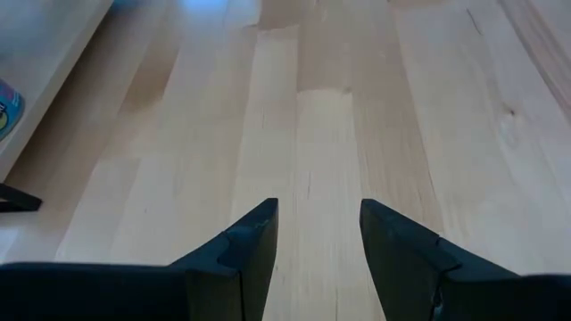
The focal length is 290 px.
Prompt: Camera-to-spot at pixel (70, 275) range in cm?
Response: about 3.5 centimeters

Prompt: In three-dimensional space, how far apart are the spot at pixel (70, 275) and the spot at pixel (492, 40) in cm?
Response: about 31.2 centimeters

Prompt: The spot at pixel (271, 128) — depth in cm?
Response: about 24.1 centimeters

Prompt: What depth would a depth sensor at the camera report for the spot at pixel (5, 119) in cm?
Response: about 23.2 centimeters

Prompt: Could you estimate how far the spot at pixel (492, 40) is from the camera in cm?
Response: about 24.3 centimeters

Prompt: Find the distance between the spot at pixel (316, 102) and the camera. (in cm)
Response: about 24.6 centimeters

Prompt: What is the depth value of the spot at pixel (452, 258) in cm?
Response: about 6.4 centimeters

